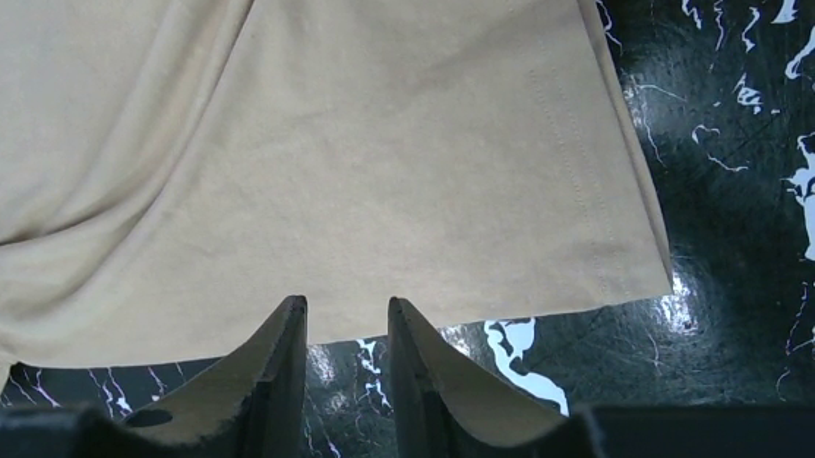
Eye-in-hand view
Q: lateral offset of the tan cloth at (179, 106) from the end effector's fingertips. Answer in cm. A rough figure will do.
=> left 8 centimetres
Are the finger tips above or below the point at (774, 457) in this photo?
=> above
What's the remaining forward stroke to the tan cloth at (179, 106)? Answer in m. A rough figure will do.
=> roughly 0.15 metres
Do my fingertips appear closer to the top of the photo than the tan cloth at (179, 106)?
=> no
